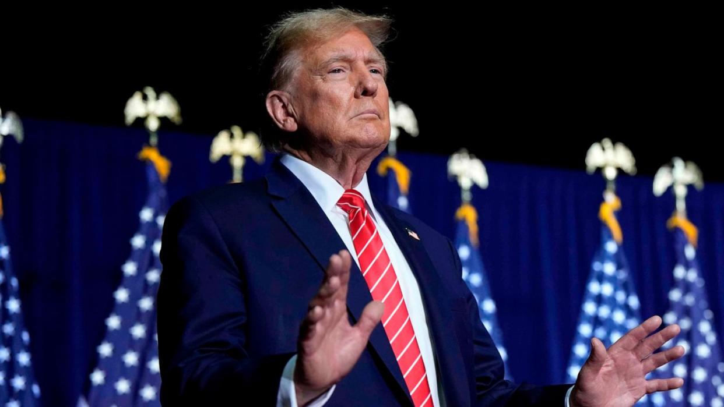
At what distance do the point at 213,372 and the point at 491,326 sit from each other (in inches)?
356

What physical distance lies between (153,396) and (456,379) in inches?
288

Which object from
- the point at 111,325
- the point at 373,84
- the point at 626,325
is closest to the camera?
the point at 373,84

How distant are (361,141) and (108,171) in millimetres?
7455

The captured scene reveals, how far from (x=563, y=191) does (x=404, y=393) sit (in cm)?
1040

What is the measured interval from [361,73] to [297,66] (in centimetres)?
15

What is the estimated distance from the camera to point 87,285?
34.6ft

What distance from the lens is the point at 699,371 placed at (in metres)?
12.7

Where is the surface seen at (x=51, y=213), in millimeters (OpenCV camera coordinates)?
(-1734, 59, 10625)

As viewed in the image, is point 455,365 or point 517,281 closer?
point 455,365

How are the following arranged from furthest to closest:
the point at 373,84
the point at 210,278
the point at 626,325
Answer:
the point at 626,325
the point at 373,84
the point at 210,278

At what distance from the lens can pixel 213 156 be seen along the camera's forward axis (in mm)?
11469

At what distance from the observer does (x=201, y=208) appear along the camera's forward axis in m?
3.25

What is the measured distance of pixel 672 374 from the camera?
12.8 metres

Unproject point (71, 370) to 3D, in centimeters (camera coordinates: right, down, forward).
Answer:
(-156, 89, 1018)

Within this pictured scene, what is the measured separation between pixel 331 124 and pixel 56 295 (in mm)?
6835

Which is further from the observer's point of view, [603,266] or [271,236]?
[603,266]

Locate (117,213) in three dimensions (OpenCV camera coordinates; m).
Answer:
(-1.40, 0.06, 10.91)

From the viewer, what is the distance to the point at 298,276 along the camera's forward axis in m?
3.13

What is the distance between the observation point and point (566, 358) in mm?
12539

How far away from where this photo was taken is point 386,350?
9.97 feet

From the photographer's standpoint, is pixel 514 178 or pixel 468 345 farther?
pixel 514 178

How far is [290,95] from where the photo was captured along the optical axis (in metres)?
3.89
